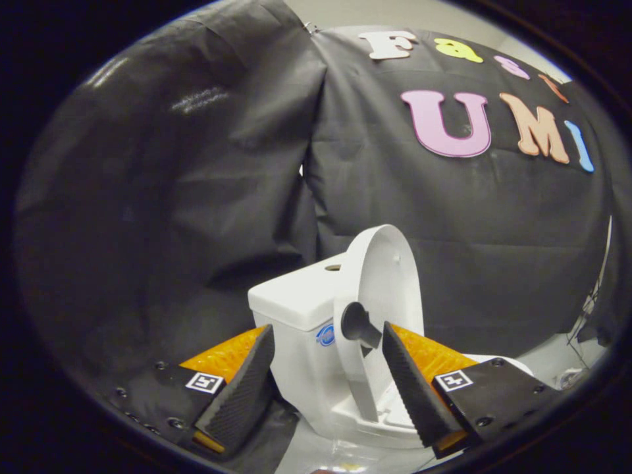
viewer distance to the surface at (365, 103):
61cm.
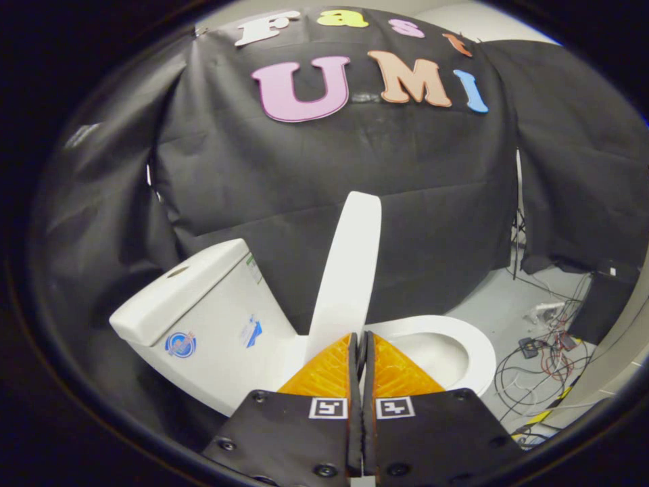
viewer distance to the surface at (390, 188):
66cm.
